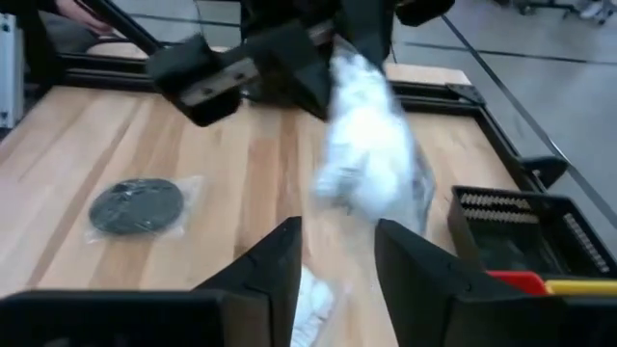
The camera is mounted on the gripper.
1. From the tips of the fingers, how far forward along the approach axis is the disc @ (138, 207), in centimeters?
That'd be 21.3 cm.
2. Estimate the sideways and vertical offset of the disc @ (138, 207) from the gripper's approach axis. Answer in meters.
It's 0.202 m to the left and 0.100 m down.
